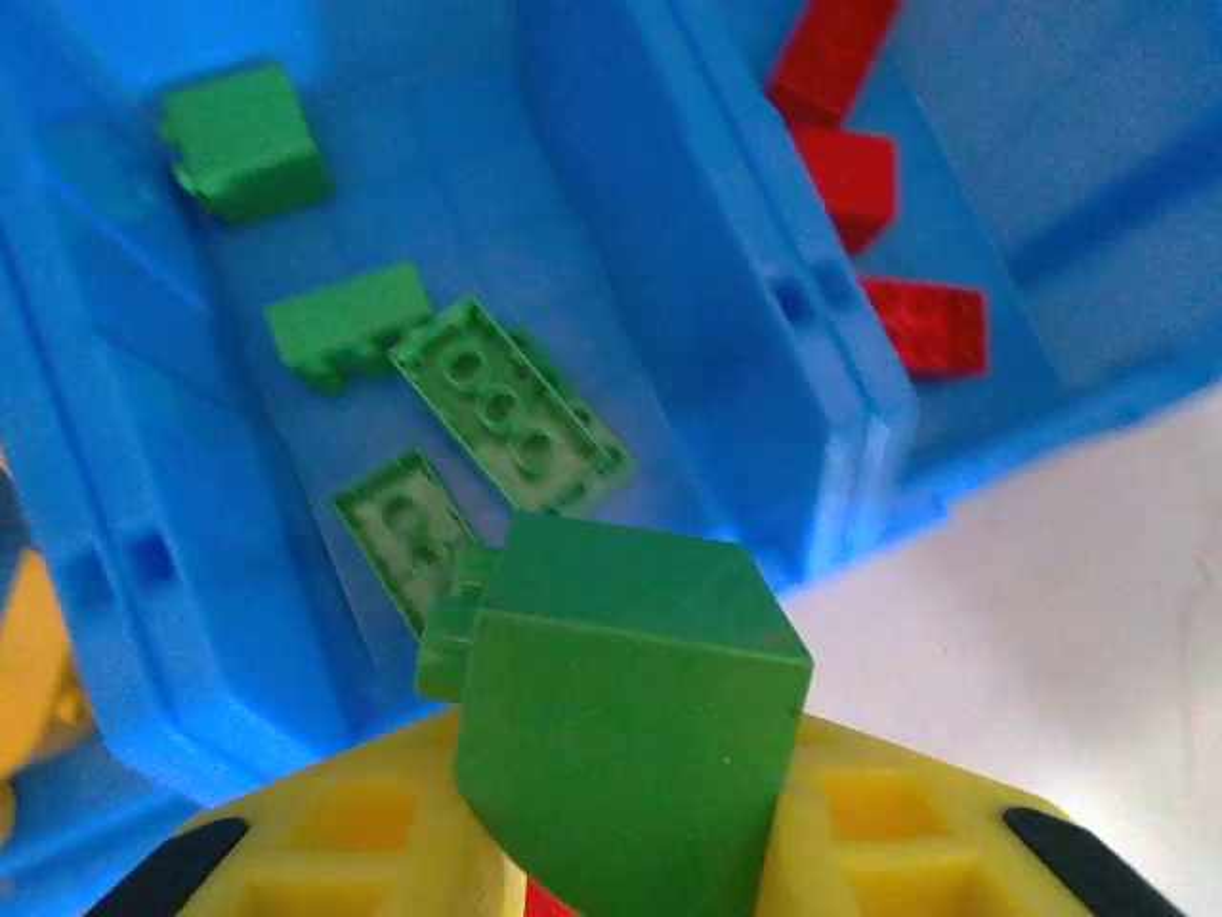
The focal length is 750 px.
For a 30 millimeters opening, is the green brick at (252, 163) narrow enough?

No

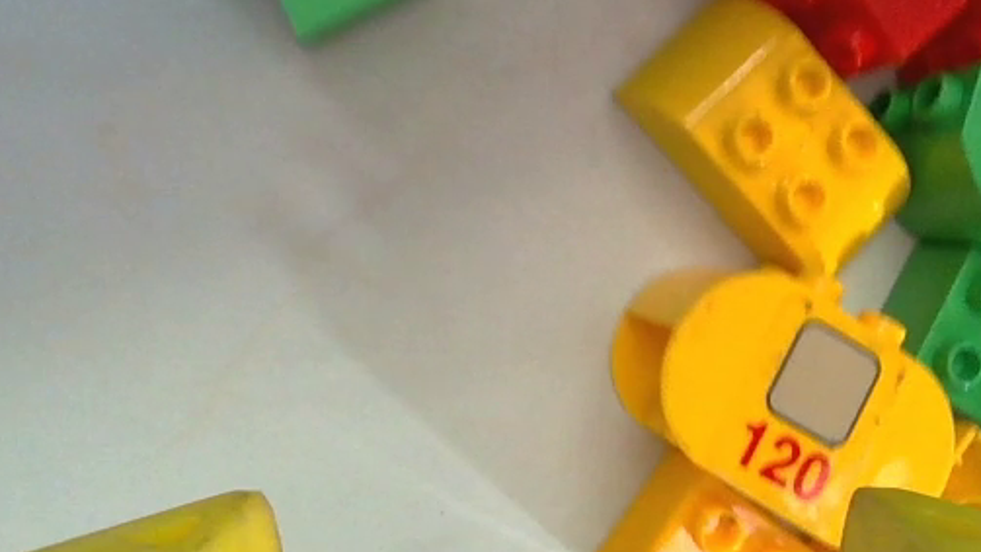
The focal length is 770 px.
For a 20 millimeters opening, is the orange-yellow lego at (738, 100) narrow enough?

No

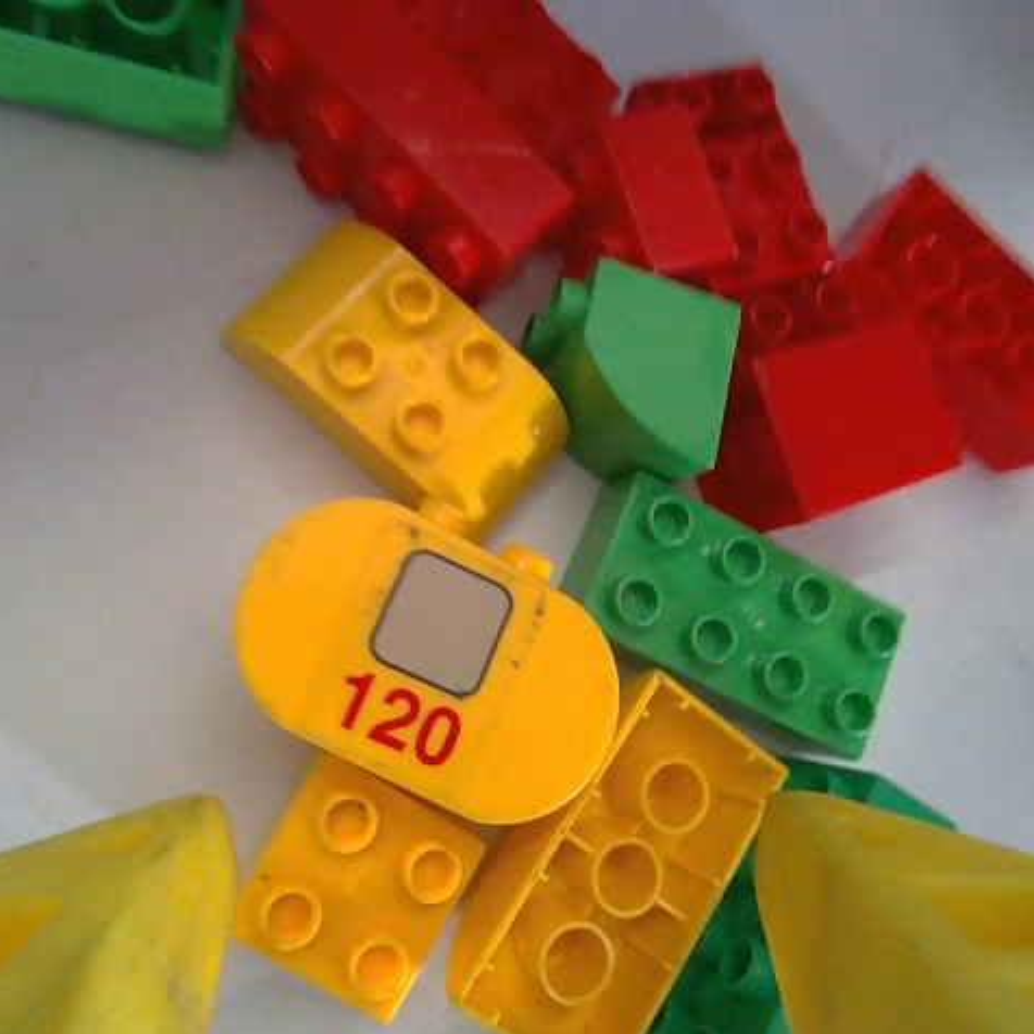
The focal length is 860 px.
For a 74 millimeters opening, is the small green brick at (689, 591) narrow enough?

Yes

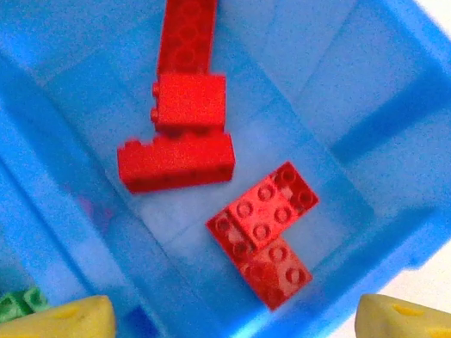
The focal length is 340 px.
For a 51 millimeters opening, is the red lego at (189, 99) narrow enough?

Yes

